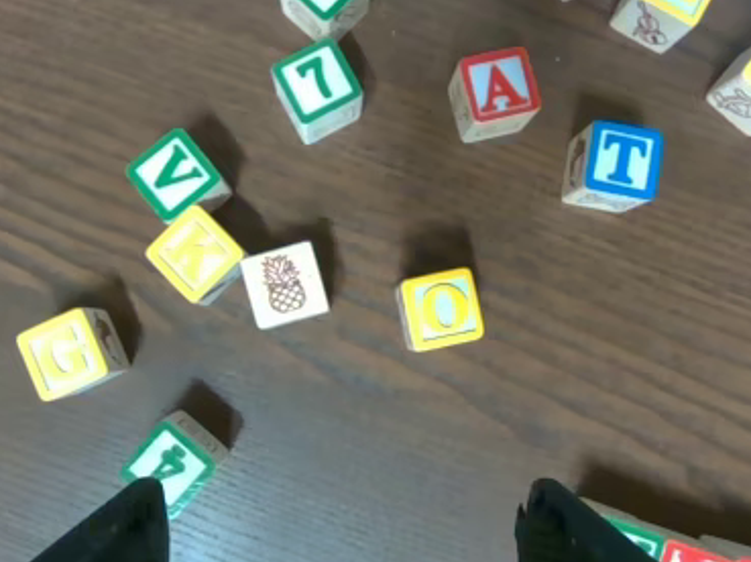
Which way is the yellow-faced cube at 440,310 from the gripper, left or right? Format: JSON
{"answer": "right"}
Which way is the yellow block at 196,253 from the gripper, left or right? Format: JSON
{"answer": "left"}
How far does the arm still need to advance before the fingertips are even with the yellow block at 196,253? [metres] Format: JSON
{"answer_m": 0.180}
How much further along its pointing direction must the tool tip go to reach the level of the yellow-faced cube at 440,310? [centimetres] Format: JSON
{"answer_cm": 16.8}
